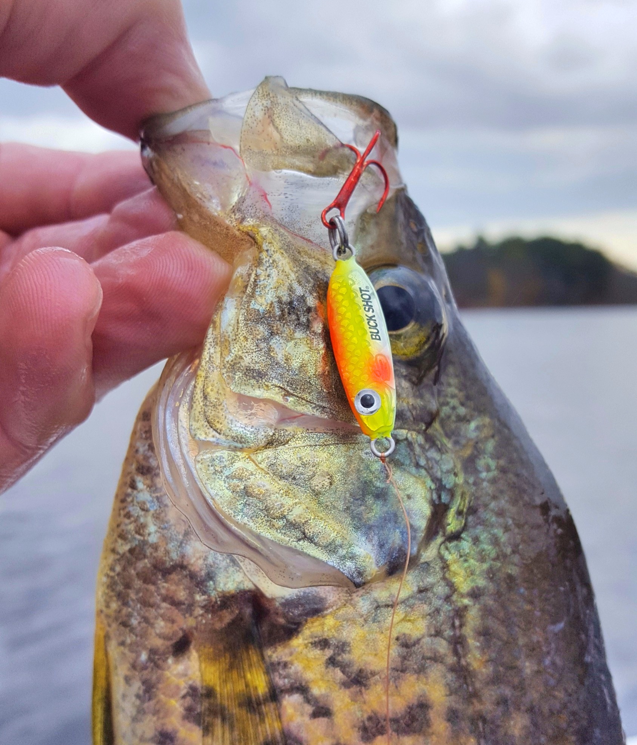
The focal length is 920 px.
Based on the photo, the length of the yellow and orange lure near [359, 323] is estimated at 0.048 m.
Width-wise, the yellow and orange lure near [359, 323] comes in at 0.008 m.
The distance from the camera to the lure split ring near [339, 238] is 0.151 m.
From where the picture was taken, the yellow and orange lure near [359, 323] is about 0.144 m away.
